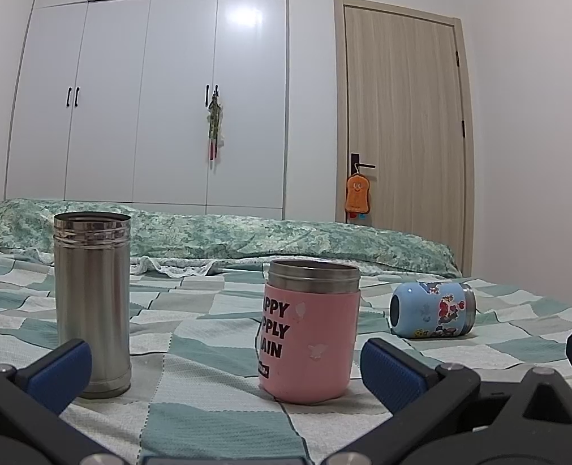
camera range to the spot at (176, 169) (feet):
7.6
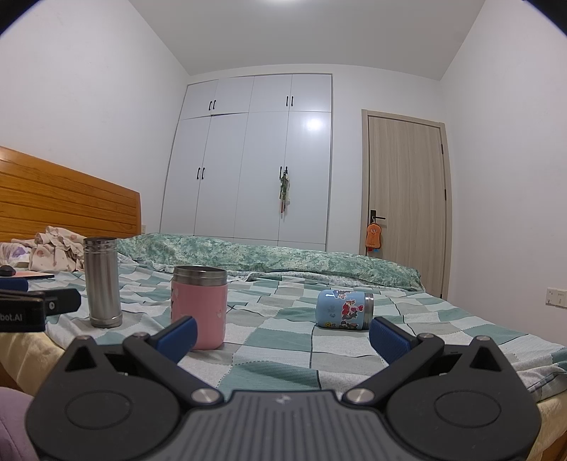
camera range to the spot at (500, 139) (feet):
4.3
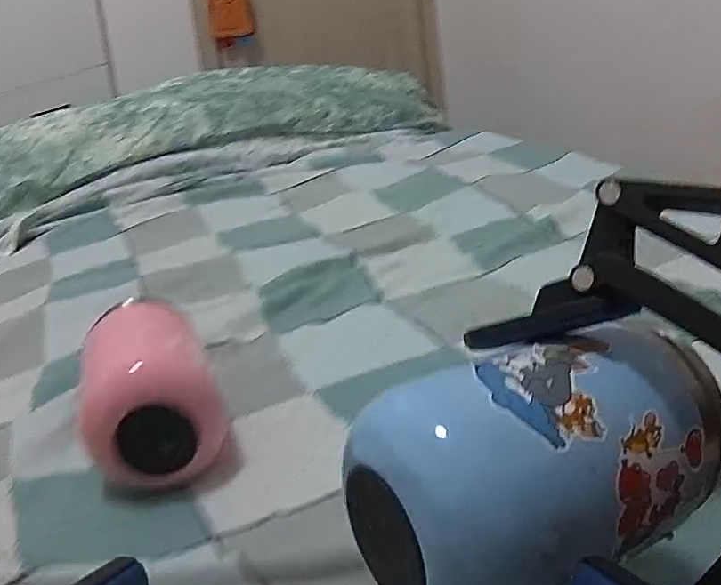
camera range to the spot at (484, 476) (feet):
0.5
